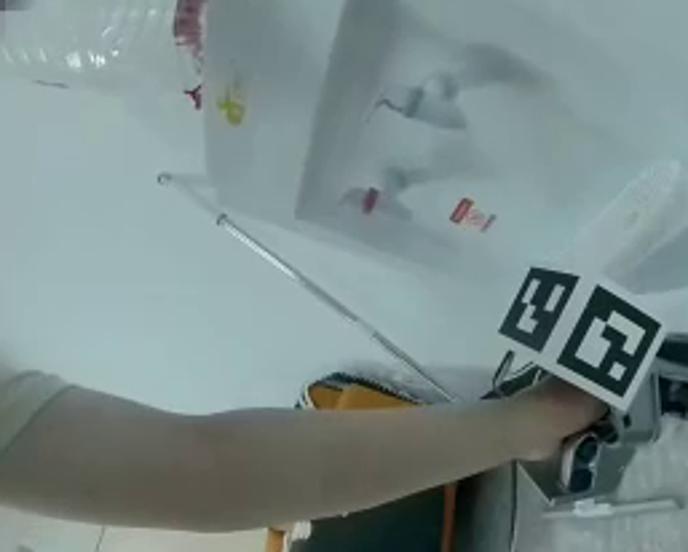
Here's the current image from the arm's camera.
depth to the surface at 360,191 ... 16.2 inches.
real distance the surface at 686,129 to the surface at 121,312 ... 60.9 inches.
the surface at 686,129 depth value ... 10.6 inches.
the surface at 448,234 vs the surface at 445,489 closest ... The surface at 448,234.
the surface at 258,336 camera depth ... 50.0 inches.
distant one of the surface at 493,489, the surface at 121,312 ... The surface at 121,312.
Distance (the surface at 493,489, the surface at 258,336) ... 35.3 inches.
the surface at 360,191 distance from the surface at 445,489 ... 34.0 inches.
